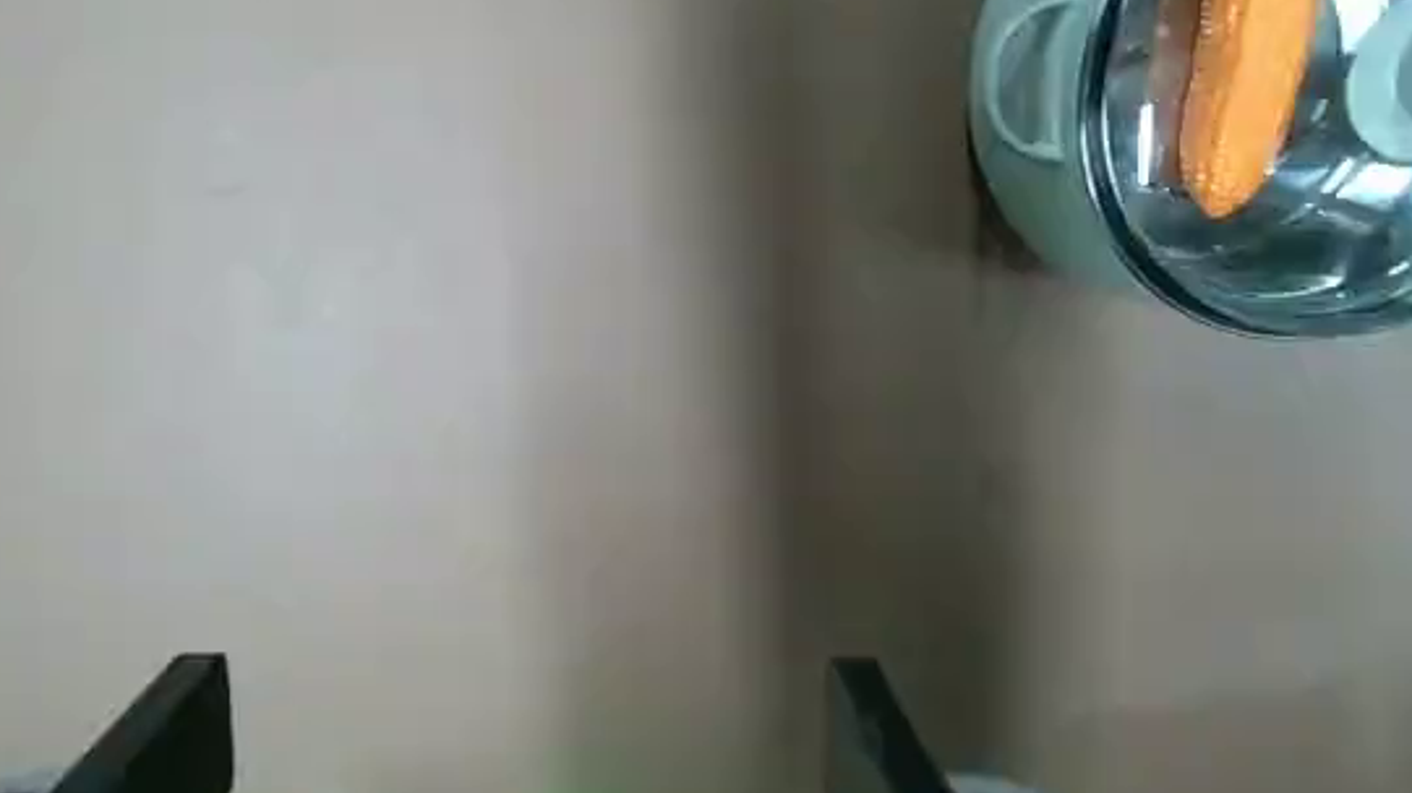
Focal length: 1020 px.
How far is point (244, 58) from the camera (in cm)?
53.6
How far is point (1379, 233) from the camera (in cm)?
47.8
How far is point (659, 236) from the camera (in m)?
0.575
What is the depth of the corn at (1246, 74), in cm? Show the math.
Actual size ≈ 4.9 cm
Edges: (1195, 64), (1297, 85)
Apparent size = √((1297 - 1195)² + (85 - 64)²) = 104 px
Distance from the camera = focal length × actual size / apparent size = 1020 × 4.9 / 104 = 48.1 cm
